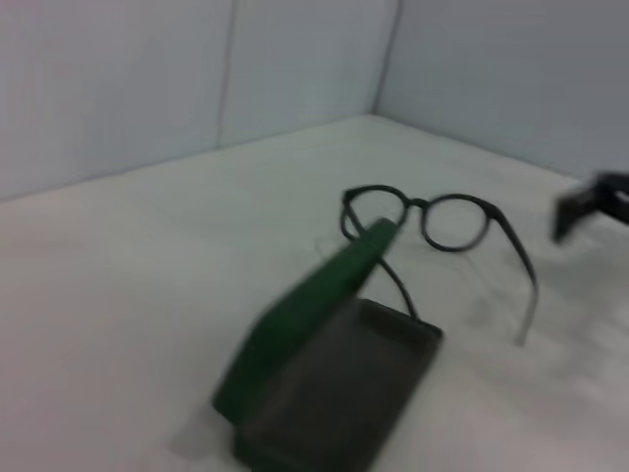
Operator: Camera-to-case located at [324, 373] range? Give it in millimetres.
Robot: 349 mm.
